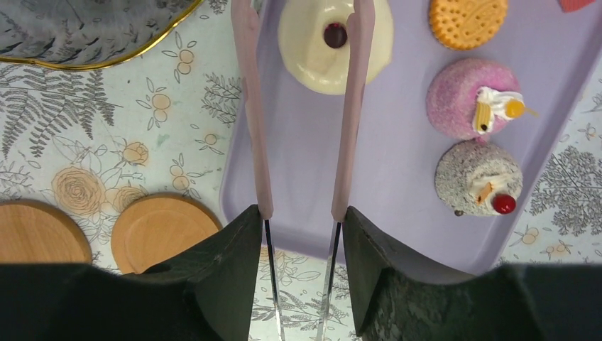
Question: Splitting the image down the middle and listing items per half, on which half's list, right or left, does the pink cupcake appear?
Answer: right

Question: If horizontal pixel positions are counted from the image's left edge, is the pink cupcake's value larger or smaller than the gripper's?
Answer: larger

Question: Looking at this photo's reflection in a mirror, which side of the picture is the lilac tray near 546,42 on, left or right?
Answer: left

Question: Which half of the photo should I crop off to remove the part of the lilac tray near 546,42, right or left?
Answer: right

